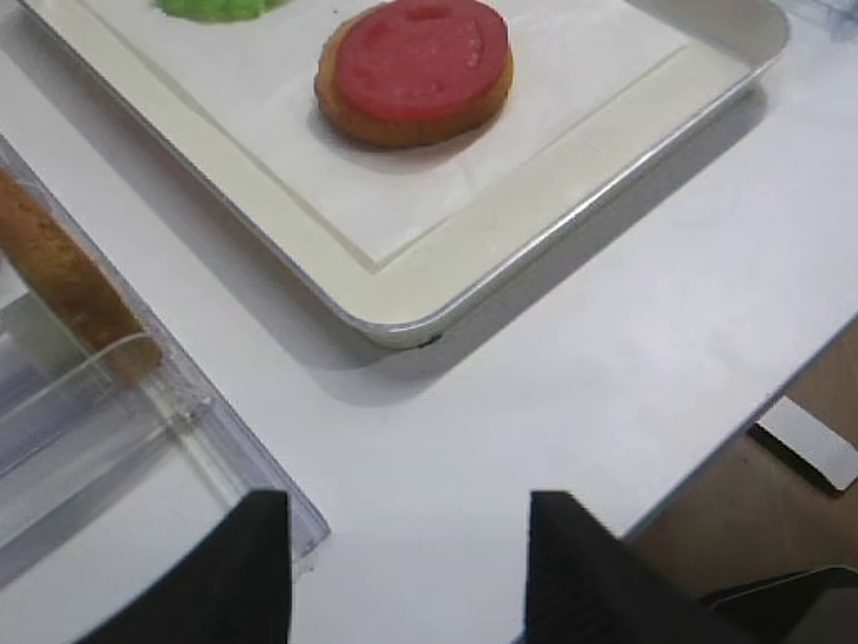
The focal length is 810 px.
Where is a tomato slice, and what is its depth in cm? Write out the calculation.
Location: (422, 55)
Edges: (337, 60), (505, 60)
Size in pixels = 505 − 337 = 168 px
Physical size ≈ 8.0 cm
Distance from the camera = focal length × physical size ÷ size in pixels = 810 × 8.0 ÷ 168 = 38.6 cm
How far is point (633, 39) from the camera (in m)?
0.409
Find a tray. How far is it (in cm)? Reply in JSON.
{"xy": [571, 200], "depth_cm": 36.0}
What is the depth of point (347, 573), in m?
0.284
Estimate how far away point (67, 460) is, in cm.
31.9
